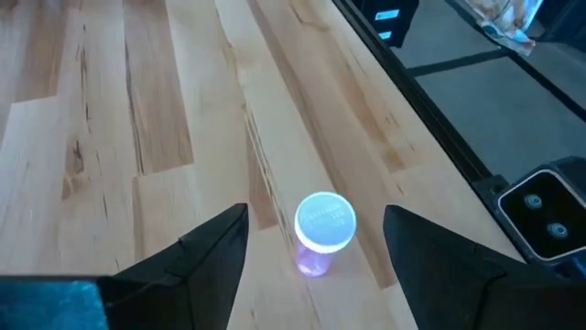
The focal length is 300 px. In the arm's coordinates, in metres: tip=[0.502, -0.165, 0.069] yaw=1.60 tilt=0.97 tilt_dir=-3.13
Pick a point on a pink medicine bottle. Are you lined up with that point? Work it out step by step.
Pink medicine bottle: at (324, 229)
Where the gripper would land, going straight down: (318, 239)
Gap right in the image ≈ 0.003 m
Gap up in the image ≈ 0.004 m
Image right, in the arm's axes = (cos(yaw), sin(yaw)) = (cos(1.60), sin(1.60)) = (-0.029, 1.000)
Image up, in the arm's axes = (-sin(yaw), cos(yaw)) = (-1.000, -0.029)
Move = gap right · image right + gap up · image up = 0.003 · (-0.029, 1.000) + 0.004 · (-1.000, -0.029) = (-0.004, 0.003) m
New position = tip + move = (0.502, -0.165) + (-0.004, 0.003) = (0.498, -0.162) m
Length of the move = √((-0.004)² + 0.003²) = 0.005 m
Lined up (within 0.02 m)? 0.005 < 0.02, so yes
